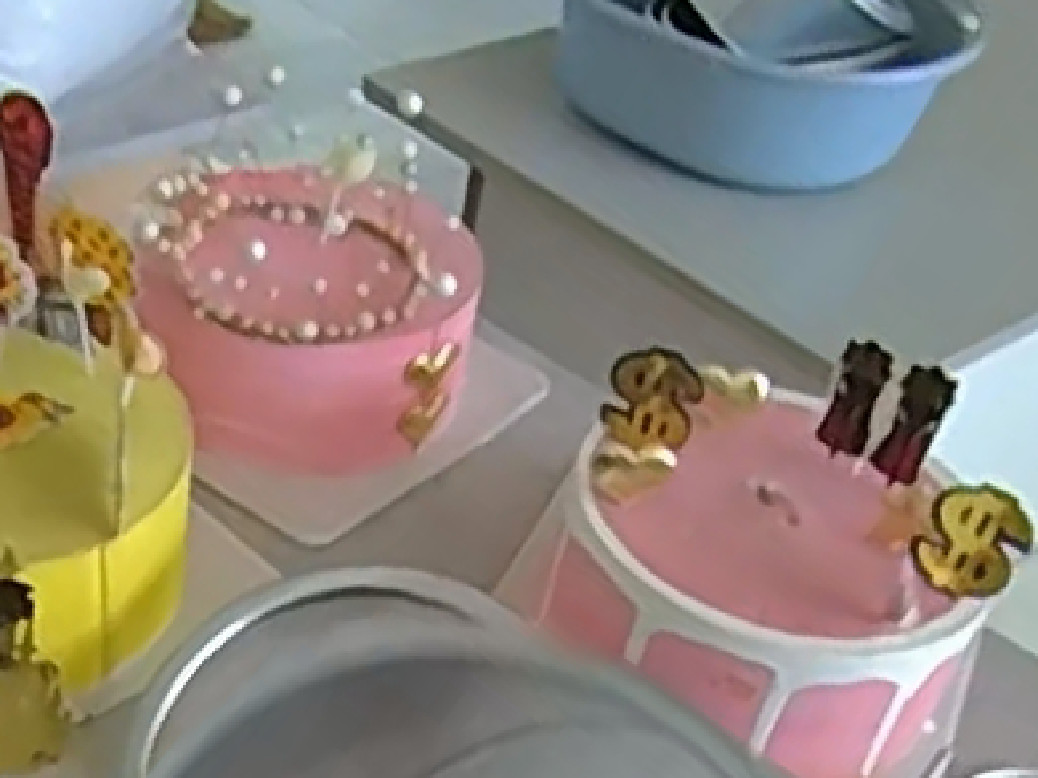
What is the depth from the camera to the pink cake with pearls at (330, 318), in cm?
79.6
